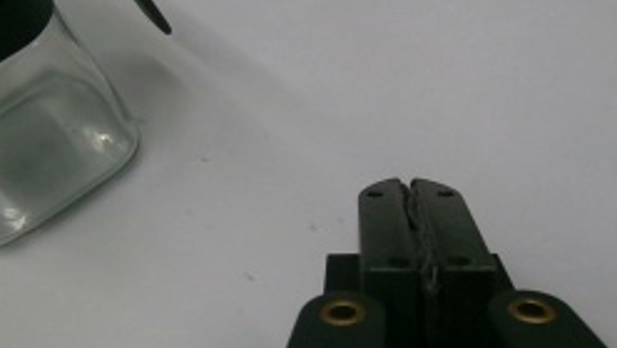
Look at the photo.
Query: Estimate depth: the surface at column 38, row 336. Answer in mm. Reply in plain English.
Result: The camera is 183 millimetres from the surface at column 38, row 336.
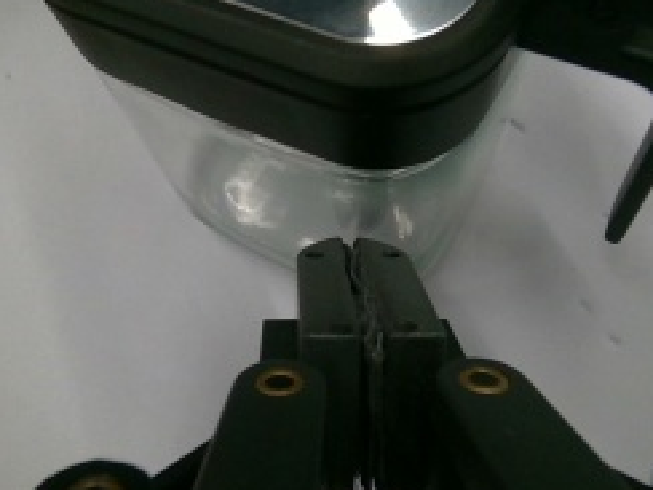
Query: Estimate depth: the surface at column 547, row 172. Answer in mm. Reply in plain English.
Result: The camera is 155 millimetres from the surface at column 547, row 172.
